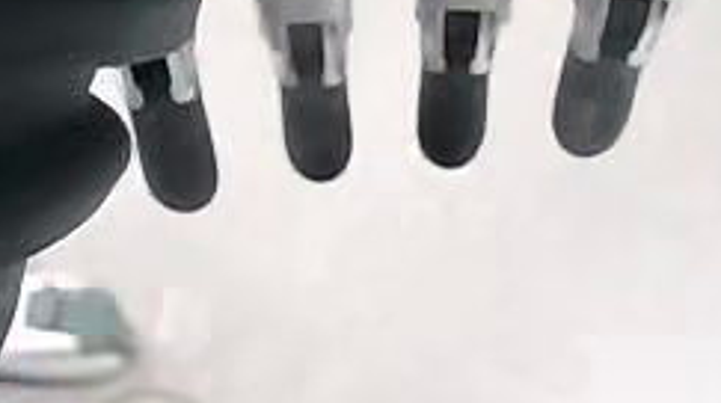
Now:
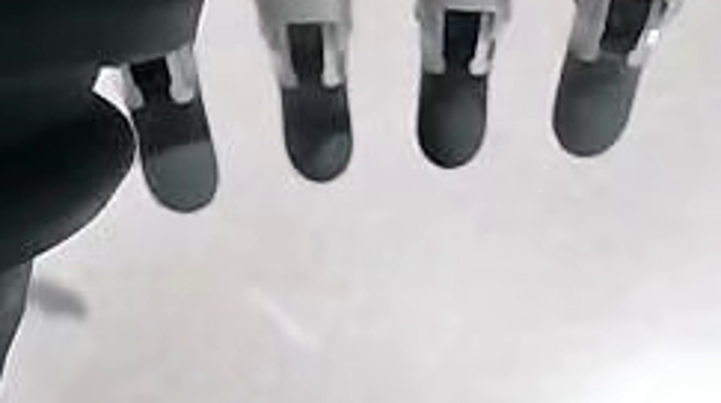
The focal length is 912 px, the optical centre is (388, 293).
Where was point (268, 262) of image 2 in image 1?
[543, 400]
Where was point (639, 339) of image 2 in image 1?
out of view
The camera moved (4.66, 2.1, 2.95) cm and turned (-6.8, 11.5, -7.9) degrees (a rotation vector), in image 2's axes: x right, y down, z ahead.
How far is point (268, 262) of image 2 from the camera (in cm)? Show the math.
Same point in image 1: (543, 400)
Lens distortion: small
Corrected for the turn = (543, 400) rotated by (6.8, -11.5, 7.9) degrees = (350, 298)
Disparity in x = 350 - 268 = 82 px
Pixels from centre = 350 - 388 = -38 px
Depth = (focal length * move right - pixels from centre * move ahead) / disparity = (912 * 4.66 - (-38) * 2.95) / 82 = (4249.92 - (-112.1)) / 82 = 4362.02 / 82 = 53.2 cm
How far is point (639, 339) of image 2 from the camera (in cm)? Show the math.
Same point in image 1: out of view, so can't triangulate
Estimated depth ≈ 53.5 cm
